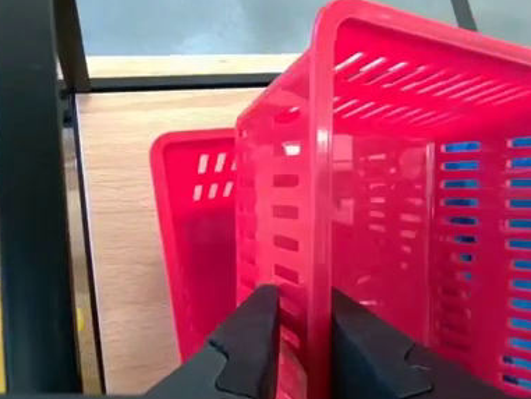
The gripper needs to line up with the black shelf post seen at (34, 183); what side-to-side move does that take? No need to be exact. Left: 2 in.
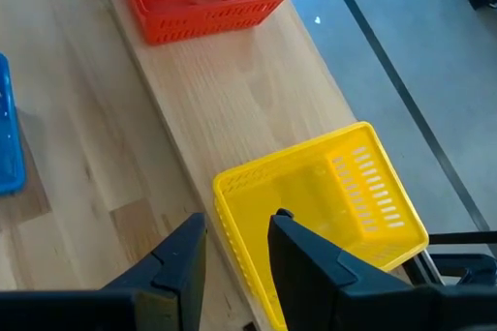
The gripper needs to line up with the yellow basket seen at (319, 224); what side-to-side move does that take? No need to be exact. Right: 4 in.
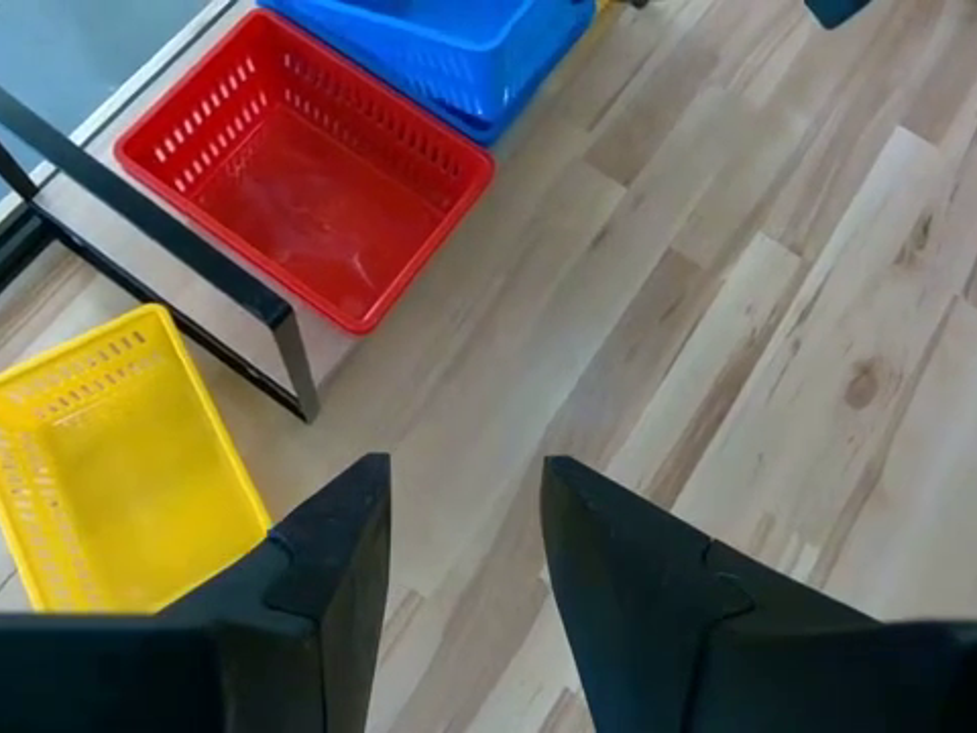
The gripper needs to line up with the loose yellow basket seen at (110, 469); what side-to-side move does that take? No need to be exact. Left: 7 in.
